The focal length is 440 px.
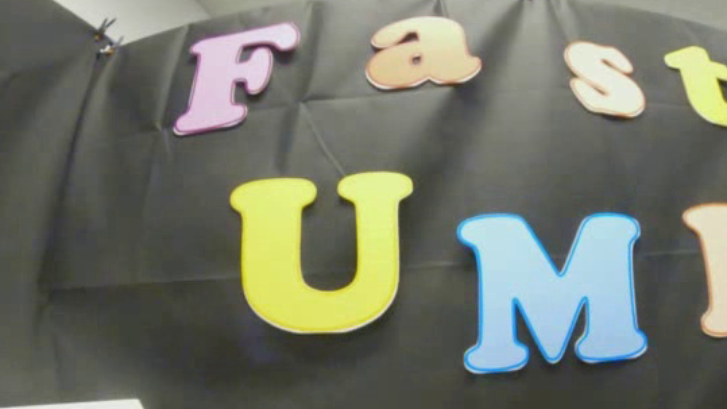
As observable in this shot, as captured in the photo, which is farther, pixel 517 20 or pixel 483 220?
pixel 517 20

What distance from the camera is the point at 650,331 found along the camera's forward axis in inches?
25.68

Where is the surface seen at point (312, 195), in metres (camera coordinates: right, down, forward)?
(-0.099, -0.023, 0.830)

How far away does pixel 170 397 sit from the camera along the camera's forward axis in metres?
0.731

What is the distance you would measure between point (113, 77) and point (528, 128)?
1094 millimetres

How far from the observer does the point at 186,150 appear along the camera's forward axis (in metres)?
0.917

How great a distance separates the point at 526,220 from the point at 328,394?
1.717 feet

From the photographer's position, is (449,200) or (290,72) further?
(290,72)

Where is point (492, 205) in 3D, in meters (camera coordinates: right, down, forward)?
(0.240, -0.003, 0.780)

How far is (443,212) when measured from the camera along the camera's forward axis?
0.792 metres

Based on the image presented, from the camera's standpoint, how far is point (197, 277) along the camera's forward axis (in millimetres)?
807

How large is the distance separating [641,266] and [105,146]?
4.090ft

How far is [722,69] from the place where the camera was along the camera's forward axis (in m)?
0.769

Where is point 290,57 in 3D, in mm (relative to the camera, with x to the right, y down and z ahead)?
(-178, -411, 983)

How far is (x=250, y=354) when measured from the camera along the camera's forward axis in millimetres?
750

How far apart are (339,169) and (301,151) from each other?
0.311 ft

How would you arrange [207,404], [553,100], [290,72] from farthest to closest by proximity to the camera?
1. [290,72]
2. [553,100]
3. [207,404]

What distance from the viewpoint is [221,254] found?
2.681 ft

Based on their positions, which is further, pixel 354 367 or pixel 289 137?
pixel 289 137

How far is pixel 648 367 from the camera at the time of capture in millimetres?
632

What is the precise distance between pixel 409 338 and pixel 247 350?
1.020ft

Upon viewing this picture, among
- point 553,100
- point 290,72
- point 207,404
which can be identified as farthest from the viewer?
point 290,72

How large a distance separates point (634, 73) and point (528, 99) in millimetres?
285
